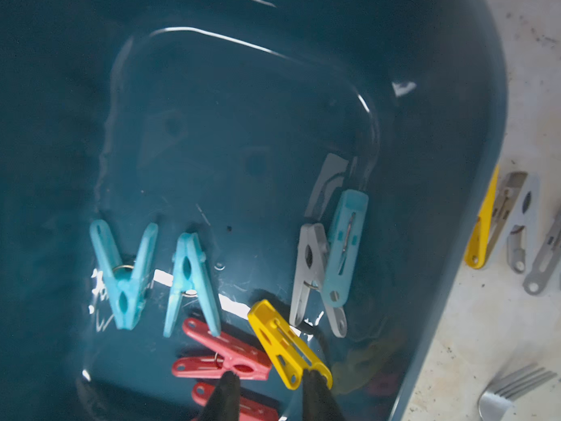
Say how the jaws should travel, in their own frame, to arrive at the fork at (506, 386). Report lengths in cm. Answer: right by 15.7, down by 9.1 and forward by 5.5
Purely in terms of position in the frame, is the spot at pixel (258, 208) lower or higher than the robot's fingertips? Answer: higher
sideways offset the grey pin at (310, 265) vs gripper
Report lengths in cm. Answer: right by 1.9
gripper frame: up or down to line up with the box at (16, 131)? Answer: up
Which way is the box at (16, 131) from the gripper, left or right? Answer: left
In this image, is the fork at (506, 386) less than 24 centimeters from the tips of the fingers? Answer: yes
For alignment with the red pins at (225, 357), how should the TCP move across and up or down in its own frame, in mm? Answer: left by 28 and down by 49
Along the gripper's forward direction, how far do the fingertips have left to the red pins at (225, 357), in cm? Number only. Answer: 4.2
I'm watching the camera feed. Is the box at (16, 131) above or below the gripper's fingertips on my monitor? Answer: above
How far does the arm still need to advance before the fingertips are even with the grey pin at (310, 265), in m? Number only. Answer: 0.058
